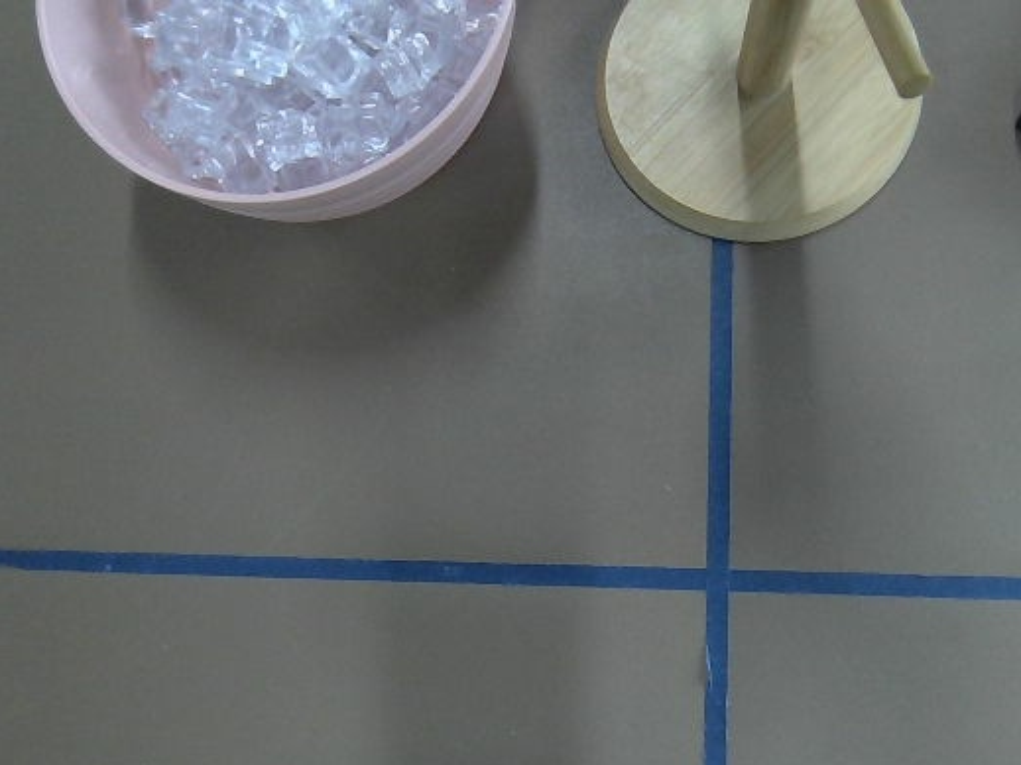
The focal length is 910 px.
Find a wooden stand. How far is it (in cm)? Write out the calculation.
Pixel: (756, 117)
Edge pixels: (600, 120), (917, 120)
Size in the image = 917 - 600 = 317 px
True size ≈ 14.5 cm
Depth = focal length * true size / size in the image = 910 * 14.5 / 317 = 41.6 cm
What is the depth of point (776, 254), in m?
0.43
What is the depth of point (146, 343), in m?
0.45
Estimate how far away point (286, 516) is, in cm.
43.3
